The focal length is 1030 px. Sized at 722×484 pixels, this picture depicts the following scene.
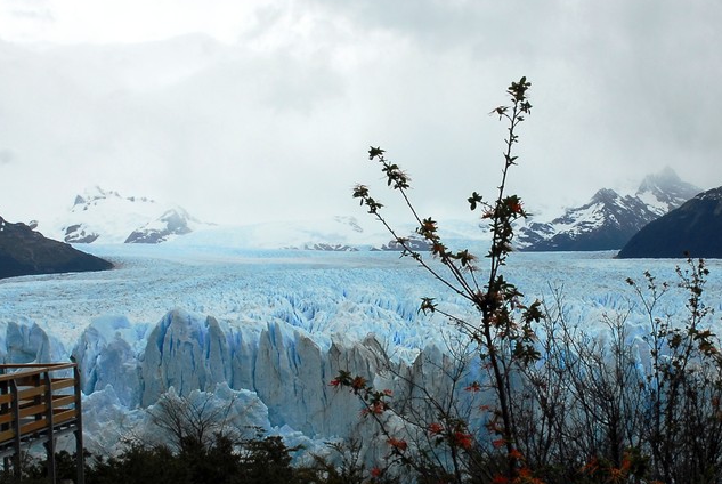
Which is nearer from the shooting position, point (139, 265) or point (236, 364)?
point (236, 364)

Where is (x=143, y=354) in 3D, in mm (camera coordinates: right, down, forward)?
(-4562, 2386, 22082)

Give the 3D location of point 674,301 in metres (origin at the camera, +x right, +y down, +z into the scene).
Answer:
(7.00, 1.33, 22.49)

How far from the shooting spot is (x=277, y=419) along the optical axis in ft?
69.5

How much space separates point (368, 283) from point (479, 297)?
880 inches

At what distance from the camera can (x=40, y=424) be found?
15.2 m

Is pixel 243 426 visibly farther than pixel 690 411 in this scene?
Yes

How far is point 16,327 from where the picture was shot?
23.4m

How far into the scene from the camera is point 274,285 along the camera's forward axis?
29213mm

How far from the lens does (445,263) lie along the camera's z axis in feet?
22.0

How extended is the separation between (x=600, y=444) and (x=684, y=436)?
1693 millimetres

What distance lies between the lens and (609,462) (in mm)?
5733

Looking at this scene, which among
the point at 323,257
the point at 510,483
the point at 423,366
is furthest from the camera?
the point at 323,257

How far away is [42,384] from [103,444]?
15.1 ft

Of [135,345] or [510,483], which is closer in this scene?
[510,483]

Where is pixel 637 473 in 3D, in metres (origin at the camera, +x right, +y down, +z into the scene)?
(1.42, 1.19, 5.16)

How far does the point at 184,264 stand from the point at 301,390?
84.8 feet

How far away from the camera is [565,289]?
1040 inches

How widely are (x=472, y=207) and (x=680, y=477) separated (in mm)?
2236

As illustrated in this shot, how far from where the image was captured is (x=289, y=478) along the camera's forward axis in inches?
515

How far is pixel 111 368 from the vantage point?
22.2 m

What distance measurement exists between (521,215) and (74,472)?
11.8m

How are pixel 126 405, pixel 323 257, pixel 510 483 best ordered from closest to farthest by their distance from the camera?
pixel 510 483 < pixel 126 405 < pixel 323 257
